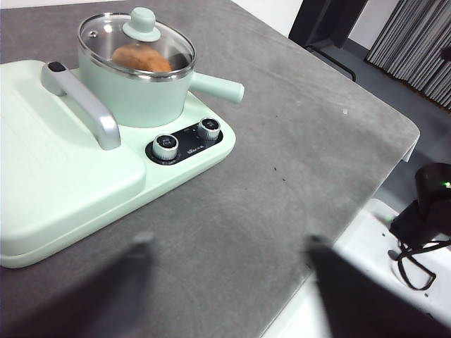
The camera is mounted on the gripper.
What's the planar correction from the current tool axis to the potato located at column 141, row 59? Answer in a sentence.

The sideways and vertical offset from the gripper's axis to the potato located at column 141, row 59 is 12.1 cm to the left and 5.9 cm up.

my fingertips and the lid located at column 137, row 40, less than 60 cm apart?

yes

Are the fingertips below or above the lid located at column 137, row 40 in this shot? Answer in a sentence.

In the shot, the fingertips are below the lid located at column 137, row 40.

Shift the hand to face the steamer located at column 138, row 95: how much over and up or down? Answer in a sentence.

To aim the arm at the steamer located at column 138, row 95, jog it 12.1 cm to the left and 1.5 cm up.

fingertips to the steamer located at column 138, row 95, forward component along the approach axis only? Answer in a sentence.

Moving straight along its axis, the tool tip reaches the level of the steamer located at column 138, row 95 after 31.9 cm.

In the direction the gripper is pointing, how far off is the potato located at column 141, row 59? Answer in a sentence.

Along where the gripper points, the separation between its tips and the potato located at column 141, row 59 is 34.8 cm.

